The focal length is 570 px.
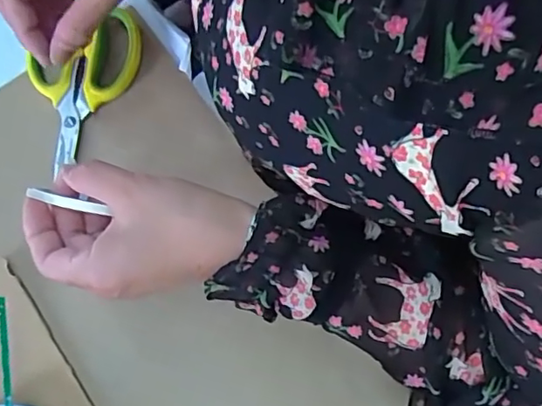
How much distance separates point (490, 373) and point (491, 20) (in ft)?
0.671

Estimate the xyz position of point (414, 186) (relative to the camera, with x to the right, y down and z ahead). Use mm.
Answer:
(53, -6, 215)

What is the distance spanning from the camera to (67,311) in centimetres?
42.5

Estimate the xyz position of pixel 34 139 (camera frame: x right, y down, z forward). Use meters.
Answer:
(-0.213, -0.056, 0.512)

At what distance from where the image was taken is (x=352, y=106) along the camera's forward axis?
8.33 inches

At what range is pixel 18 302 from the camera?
1.390ft

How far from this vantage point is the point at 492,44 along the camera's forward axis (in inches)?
6.06

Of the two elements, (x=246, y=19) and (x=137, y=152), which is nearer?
(x=246, y=19)

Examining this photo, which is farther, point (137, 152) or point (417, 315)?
point (137, 152)

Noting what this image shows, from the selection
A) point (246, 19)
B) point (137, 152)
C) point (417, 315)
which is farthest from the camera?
point (137, 152)

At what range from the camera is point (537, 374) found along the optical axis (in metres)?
0.267

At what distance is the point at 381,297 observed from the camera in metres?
0.314

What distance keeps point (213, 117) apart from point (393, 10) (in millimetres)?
327

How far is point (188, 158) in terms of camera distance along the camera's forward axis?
1.587 feet

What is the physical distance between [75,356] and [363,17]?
1.089 feet

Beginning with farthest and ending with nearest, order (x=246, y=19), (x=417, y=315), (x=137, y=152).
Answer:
(x=137, y=152), (x=417, y=315), (x=246, y=19)

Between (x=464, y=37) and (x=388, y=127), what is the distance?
47 mm

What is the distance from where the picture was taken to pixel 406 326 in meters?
0.313

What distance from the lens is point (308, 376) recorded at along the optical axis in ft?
1.381

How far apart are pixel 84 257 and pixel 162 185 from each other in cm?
6.2

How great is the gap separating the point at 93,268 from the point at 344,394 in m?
0.212

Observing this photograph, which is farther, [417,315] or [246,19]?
[417,315]

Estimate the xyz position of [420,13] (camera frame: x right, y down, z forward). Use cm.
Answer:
(4.1, -5.2, 16.4)
